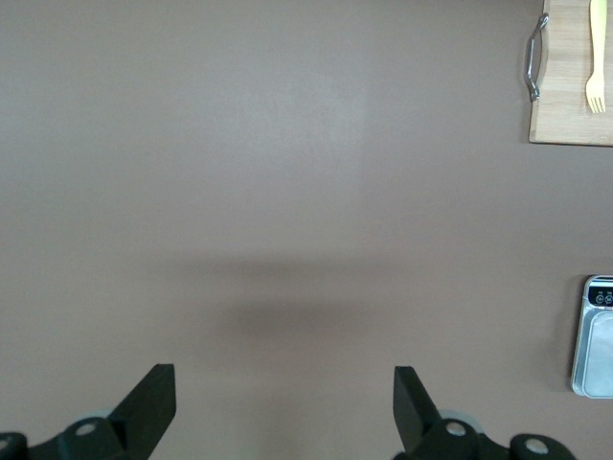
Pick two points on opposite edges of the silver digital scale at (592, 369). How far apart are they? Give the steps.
Actual size ≈ 19.3 cm
Edge pixels: (592, 277), (592, 397)
Size in pixels = 397 − 277 = 120 px
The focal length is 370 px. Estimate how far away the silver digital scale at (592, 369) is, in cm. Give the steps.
Depth = focal length × actual size ÷ size in pixels = 370 × 19.3 ÷ 120 = 59.5 cm
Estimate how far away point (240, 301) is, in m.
0.58
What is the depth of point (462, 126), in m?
0.55
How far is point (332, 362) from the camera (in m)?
0.60
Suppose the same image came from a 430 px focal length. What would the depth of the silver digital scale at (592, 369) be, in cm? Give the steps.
Depth = focal length × actual size ÷ size in pixels = 430 × 19.3 ÷ 120 = 69.2 cm
